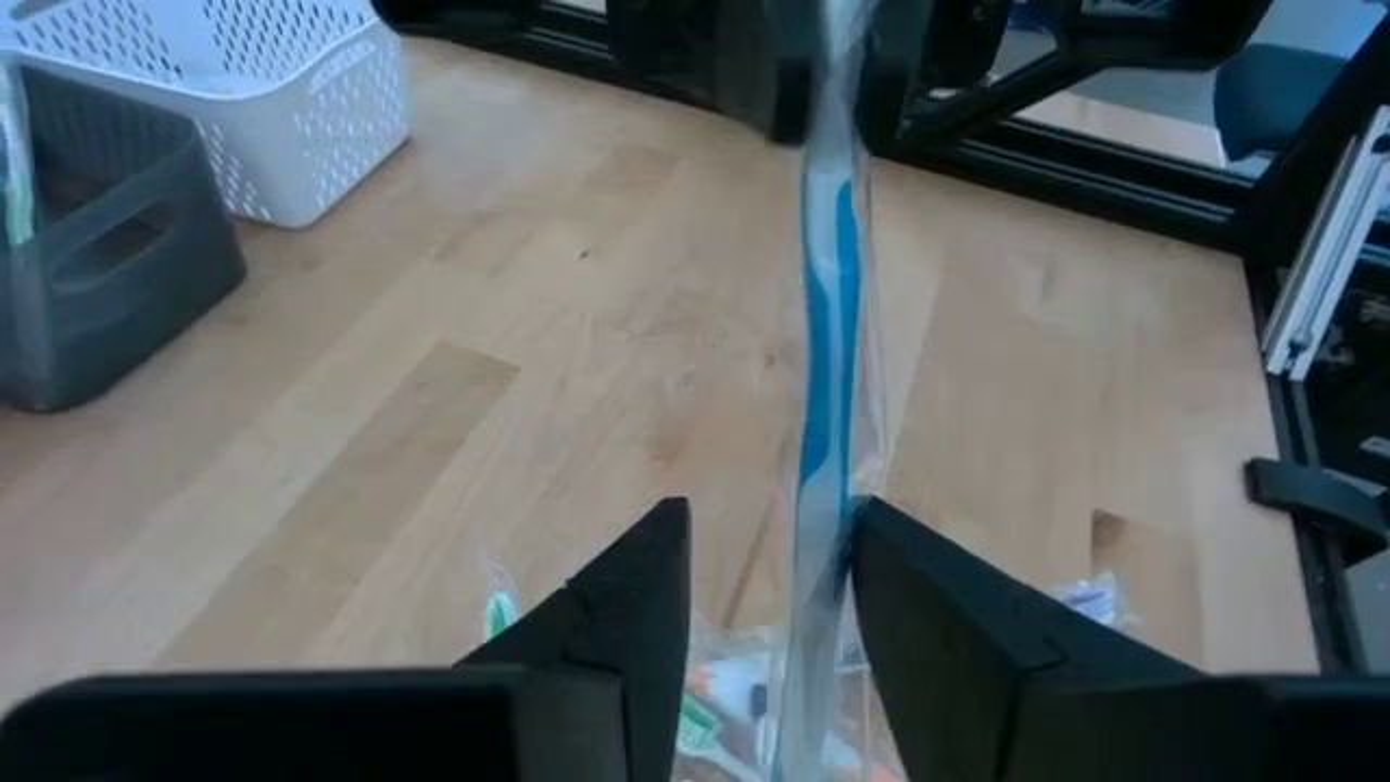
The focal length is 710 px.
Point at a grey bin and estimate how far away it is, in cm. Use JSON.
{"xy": [127, 263], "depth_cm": 30.9}
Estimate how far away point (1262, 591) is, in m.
0.304
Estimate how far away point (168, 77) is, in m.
0.476
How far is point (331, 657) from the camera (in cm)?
25.9
